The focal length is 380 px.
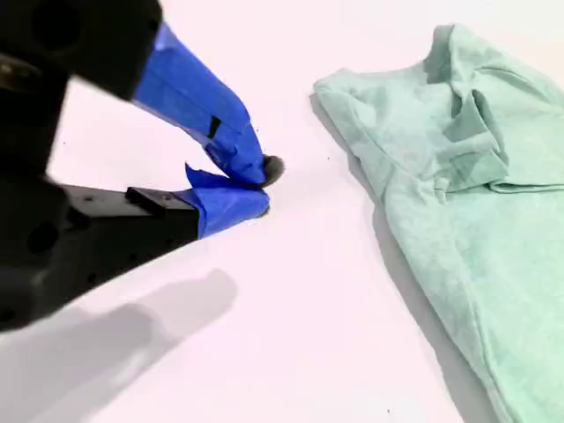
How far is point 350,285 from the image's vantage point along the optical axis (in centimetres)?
14.7

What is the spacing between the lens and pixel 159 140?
0.211 m

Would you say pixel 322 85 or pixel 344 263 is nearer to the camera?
pixel 344 263

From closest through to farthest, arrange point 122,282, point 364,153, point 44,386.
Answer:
point 44,386, point 122,282, point 364,153

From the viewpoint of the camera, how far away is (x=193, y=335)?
0.430 feet

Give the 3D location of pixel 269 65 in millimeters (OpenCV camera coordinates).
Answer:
(-24, -114, 285)

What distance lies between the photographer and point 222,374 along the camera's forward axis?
0.400ft

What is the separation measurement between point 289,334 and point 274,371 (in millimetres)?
14

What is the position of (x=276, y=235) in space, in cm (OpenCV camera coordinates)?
(-1.1, 1.6, 16.5)

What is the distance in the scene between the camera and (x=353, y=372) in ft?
0.406

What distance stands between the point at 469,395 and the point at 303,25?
1.078 feet

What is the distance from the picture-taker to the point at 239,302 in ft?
0.462

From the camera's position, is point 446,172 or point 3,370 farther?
point 446,172

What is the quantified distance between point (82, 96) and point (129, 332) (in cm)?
17.7

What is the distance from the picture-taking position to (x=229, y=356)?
12.6 cm

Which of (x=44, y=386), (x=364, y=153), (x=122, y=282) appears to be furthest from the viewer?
(x=364, y=153)

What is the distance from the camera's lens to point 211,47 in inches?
11.84

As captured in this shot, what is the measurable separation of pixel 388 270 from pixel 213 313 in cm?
7.0

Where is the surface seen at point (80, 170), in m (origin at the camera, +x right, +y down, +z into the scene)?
(-0.108, -0.018, 0.190)

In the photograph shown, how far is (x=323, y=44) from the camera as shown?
12.38 inches

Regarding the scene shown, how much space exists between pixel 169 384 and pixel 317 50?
27.5 centimetres

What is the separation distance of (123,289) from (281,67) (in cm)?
20.8

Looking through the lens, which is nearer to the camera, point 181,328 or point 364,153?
point 181,328
